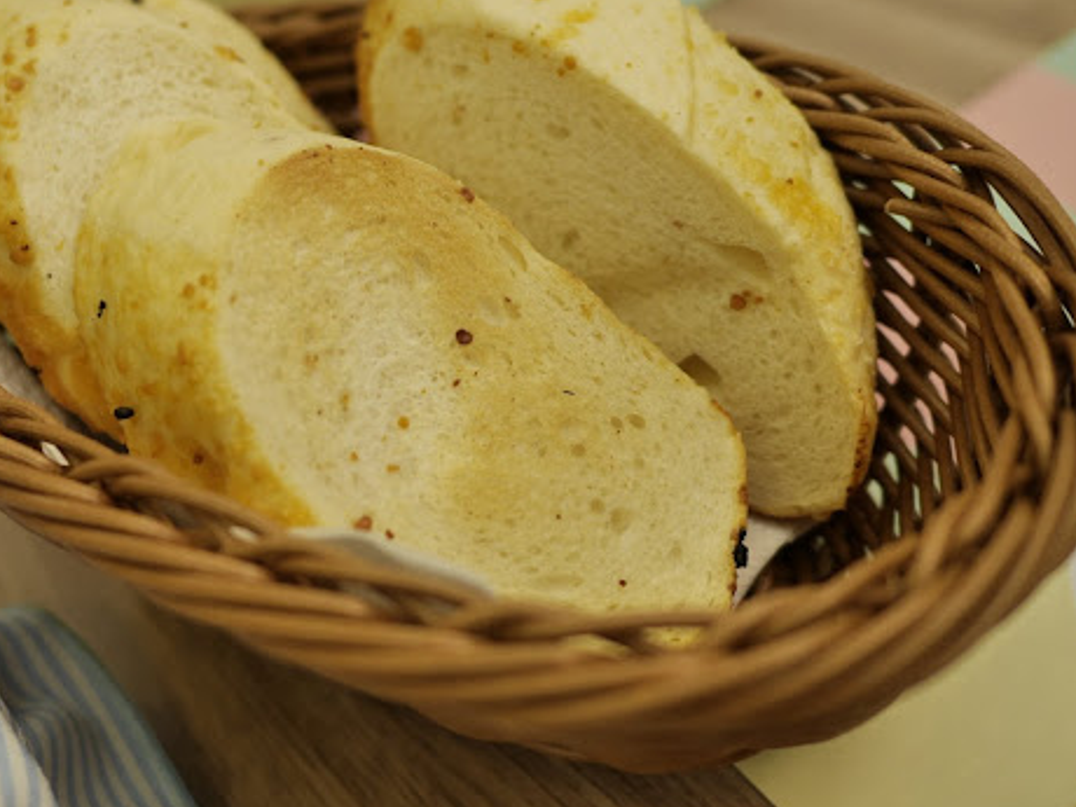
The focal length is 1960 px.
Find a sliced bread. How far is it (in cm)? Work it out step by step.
Pixel: (398, 370)
Edge pixels: (90, 207), (735, 543)
Span in the image = √((735 - 90)² + (543 - 207)²) = 727 px
Actual span ≈ 12.9 cm
Depth = focal length × actual span / span in the image = 1960 × 12.9 / 727 = 34.8 cm
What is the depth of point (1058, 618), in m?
0.35
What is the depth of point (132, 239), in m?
0.35
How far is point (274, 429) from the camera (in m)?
0.34
